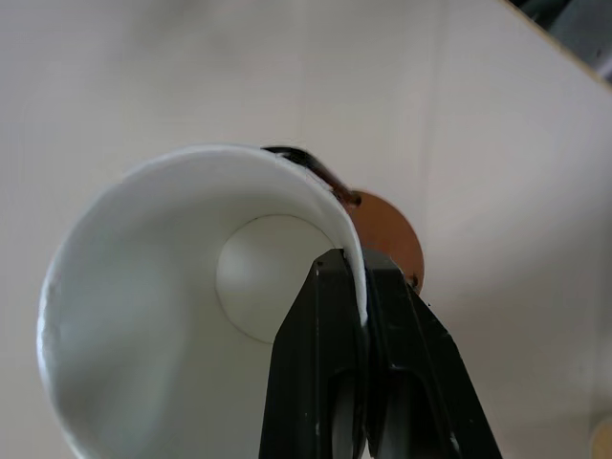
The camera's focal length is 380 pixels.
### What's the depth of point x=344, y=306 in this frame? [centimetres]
6.6 cm

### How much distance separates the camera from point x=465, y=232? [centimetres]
24.0 cm

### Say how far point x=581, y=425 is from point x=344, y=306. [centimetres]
22.3 cm

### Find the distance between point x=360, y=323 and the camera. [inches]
2.6 in

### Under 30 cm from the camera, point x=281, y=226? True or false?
True

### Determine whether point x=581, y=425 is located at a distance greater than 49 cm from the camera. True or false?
False

